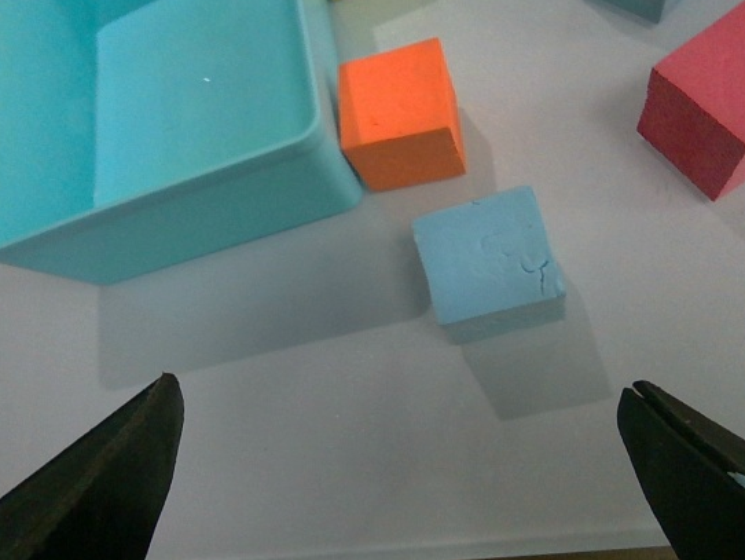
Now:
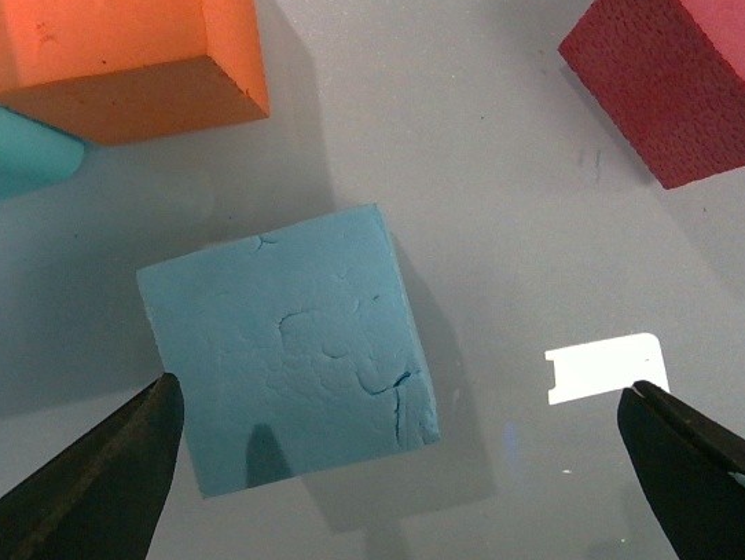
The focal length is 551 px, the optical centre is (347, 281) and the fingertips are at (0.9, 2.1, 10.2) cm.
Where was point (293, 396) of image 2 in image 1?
[487, 274]
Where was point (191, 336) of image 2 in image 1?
[437, 248]
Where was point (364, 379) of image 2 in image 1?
[524, 265]
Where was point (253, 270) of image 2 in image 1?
[468, 216]
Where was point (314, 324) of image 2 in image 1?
[498, 240]
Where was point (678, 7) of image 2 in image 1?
[680, 92]
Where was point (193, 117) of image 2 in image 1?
[428, 171]
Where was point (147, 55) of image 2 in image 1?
[420, 128]
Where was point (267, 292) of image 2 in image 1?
[475, 226]
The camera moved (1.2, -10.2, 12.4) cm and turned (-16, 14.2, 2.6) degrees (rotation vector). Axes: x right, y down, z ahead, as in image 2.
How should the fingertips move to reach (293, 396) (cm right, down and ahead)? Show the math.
Same point in image 1: (487, 274)
Lens distortion: small
Without the rotation = (487, 274) rotated by (16, -14.2, -2.6) degrees = (346, 114)
Parallax in y = 114 - 396 = -282 px
Pixels from centre = 114 - 281 = -167 px
Depth = (focal length * move down - pixels from centre * move ahead) / parallax = (551 * (-10.2) - (-167) * 12.4) / (-282) = (-5620.2 - (-2070.8)) / (-282) = -3549.4 / (-282) = 12.6 cm
Right of the camera = (x - centre x) * depth / focal length = (293 - 347) * 12.6 / 551 = -1.2 cm
Down from the camera = (y - centre y) * depth / focal length = (396 - 281) * 12.6 / 551 = 2.6 cm
From the fingertips = (right, down, depth) - fingertips = (-1.2, 2.6, 12.6) - (0.9, 2.1, 10.2) = (-2.1, 0.5, 2.4) cm
Would closing now pinch that exact spot? no
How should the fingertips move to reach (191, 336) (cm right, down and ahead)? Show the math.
Same point in image 1: (437, 248)
Lens distortion: small
Without the rotation = (437, 248) rotated by (16, -14.2, -2.6) degrees = (295, 86)
Parallax in y = 86 - 336 = -250 px
Pixels from centre = 86 - 281 = -195 px
Depth = (focal length * move down - pixels from centre * move ahead) / parallax = (551 * (-10.2) - (-195) * 12.4) / (-250) = (-5620.2 - (-2418)) / (-250) = -3202.2 / (-250) = 12.8 cm
Right of the camera = (x - centre x) * depth / focal length = (191 - 347) * 12.8 / 551 = -3.6 cm
Down from the camera = (y - centre y) * depth / focal length = (336 - 281) * 12.8 / 551 = 1.3 cm
From the fingertips = (right, down, depth) - fingertips = (-3.6, 1.3, 12.8) - (0.9, 2.1, 10.2) = (-4.5, -0.8, 2.6) cm
Would closing now pinch that exact spot? no
